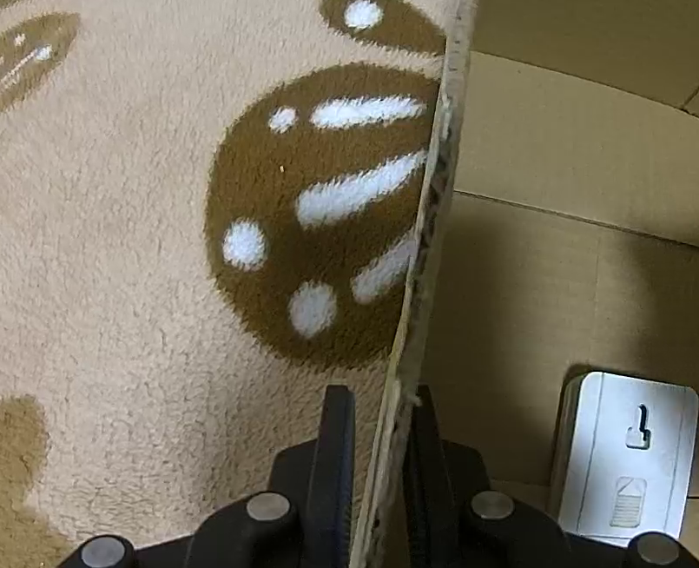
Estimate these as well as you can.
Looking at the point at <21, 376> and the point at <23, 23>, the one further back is the point at <23, 23>.
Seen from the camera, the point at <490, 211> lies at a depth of 18.3 cm.
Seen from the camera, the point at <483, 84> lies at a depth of 19.7 cm.
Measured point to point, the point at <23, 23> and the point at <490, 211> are 27.0 cm apart.
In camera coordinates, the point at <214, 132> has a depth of 19.9 cm.
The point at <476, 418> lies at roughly 16.2 cm from the camera.
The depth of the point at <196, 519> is 15.7 cm.
